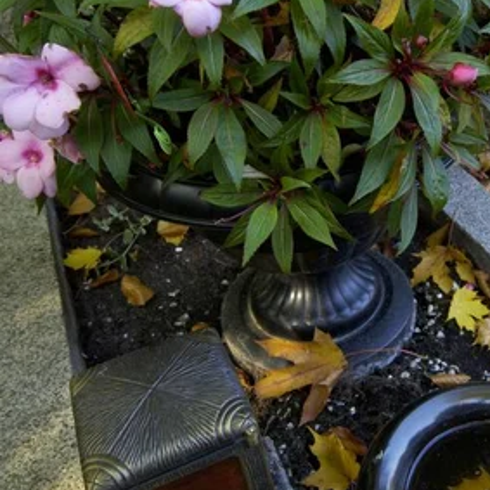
[request] Tell me the distance from the viewpoint to the green leaf at pixel (231, 144). Use inches. Answer in JSON.
[reply] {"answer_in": 22.8}
